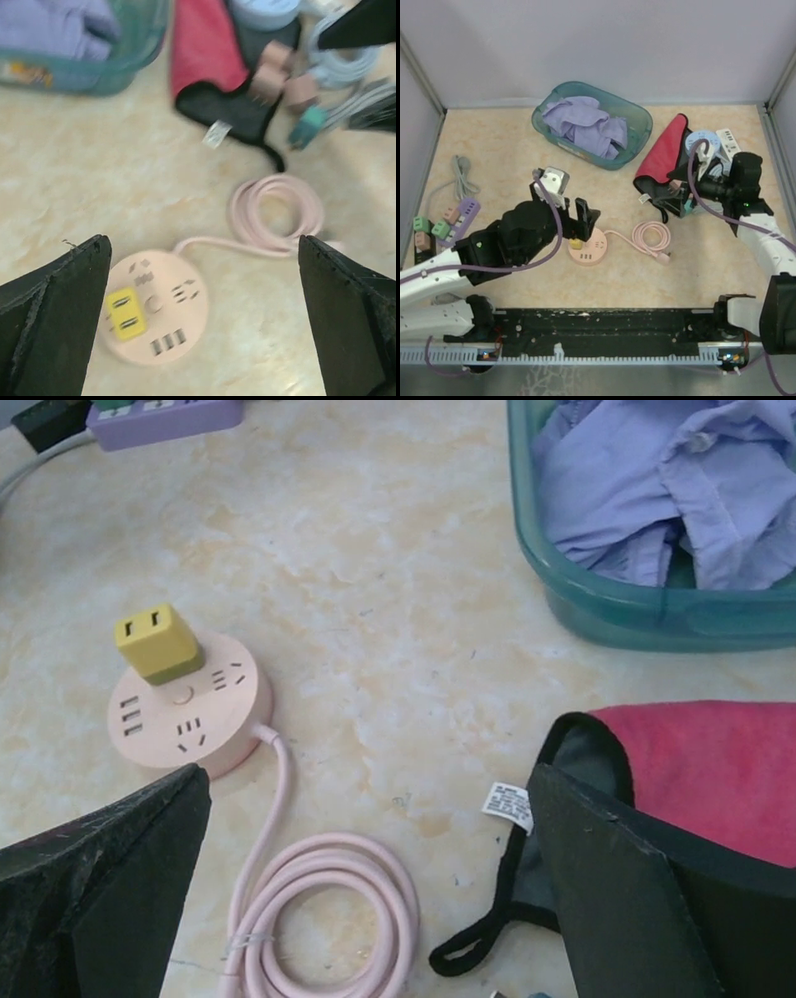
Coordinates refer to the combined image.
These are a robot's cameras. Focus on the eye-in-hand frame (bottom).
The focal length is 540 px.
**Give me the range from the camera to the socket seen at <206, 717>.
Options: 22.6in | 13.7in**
13.7in

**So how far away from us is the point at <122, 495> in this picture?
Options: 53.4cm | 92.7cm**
53.4cm

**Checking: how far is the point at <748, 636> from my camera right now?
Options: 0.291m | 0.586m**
0.291m

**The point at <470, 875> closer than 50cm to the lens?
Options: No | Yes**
Yes

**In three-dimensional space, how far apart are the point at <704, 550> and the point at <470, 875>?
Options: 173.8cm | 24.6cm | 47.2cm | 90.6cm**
24.6cm

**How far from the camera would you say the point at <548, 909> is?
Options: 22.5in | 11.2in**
11.2in

